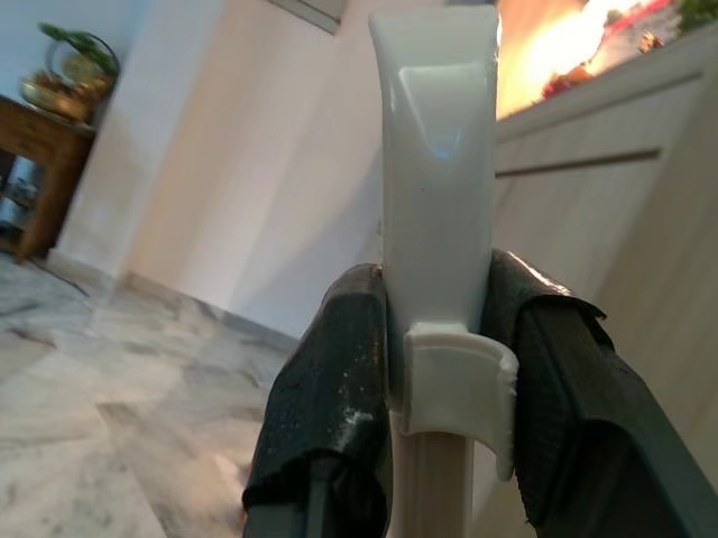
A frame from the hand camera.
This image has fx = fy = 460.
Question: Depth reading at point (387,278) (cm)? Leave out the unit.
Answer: 8

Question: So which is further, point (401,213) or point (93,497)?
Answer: point (93,497)

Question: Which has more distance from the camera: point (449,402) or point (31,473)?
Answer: point (31,473)

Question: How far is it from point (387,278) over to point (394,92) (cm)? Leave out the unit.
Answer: 3

